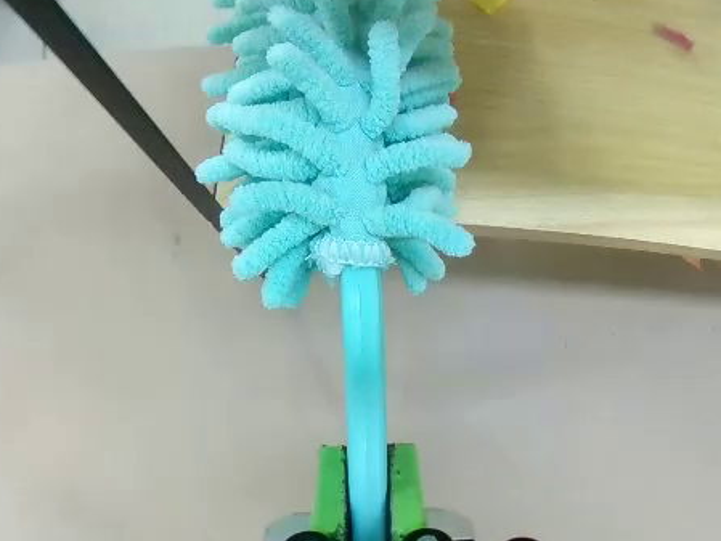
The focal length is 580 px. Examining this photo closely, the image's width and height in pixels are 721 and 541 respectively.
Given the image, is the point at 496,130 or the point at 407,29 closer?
the point at 407,29

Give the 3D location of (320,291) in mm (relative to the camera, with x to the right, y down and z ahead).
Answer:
(-28, 14, 403)

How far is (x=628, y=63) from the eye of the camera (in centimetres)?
25.9

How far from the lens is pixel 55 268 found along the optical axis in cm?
41.7

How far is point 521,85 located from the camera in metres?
0.257

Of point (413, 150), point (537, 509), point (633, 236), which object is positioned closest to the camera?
point (413, 150)

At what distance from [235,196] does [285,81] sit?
0.089 feet

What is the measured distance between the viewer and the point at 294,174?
122 millimetres

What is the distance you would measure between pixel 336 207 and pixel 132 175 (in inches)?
14.23

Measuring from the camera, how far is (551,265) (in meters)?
0.401

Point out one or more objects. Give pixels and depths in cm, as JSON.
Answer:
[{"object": "fluffy teal duster", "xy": [336, 122], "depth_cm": 11.8}]

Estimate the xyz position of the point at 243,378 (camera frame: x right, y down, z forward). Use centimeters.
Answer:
(-8.1, 7.5, 39.2)

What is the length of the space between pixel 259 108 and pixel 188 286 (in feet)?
1.020

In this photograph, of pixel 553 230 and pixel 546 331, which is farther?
pixel 546 331

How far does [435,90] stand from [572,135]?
5.79 inches

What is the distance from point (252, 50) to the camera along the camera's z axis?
0.126 metres

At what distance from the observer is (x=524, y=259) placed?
40.3 cm

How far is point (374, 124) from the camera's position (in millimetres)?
119
